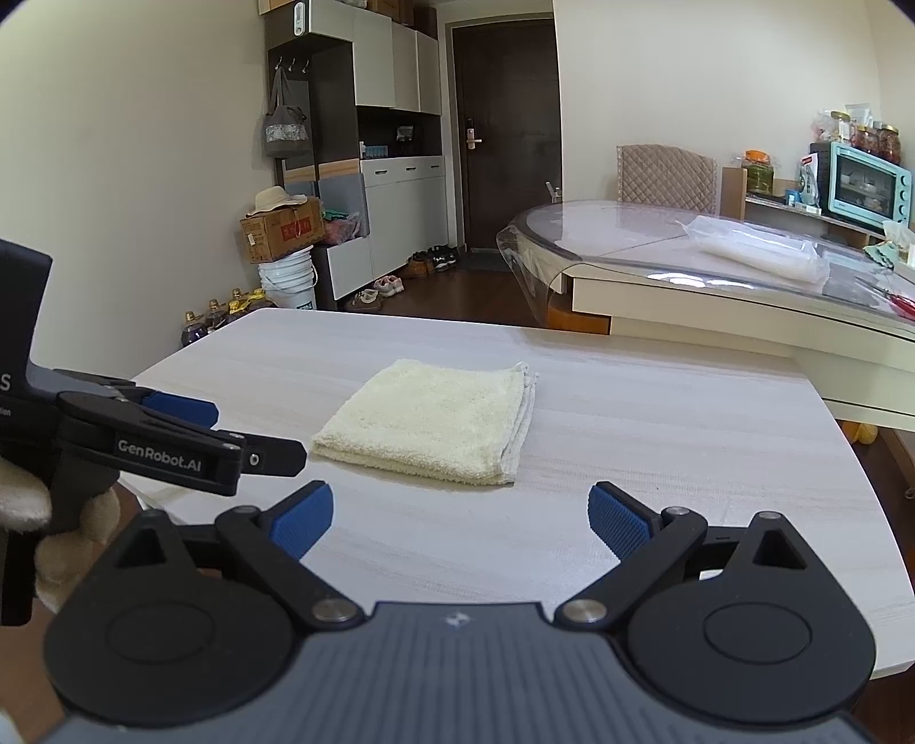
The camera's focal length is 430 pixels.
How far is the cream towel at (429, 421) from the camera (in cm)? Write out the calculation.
Actual size ≈ 15.3 cm
Endpoints: (331, 418), (529, 425)
Size in pixels = √((529 − 331)² + (425 − 418)²) = 198 px
Distance = focal length × actual size / size in pixels = 430 × 15.3 / 198 = 33.2 cm
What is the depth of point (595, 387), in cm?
36.8
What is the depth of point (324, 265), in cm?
218.2
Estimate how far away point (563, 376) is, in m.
0.392
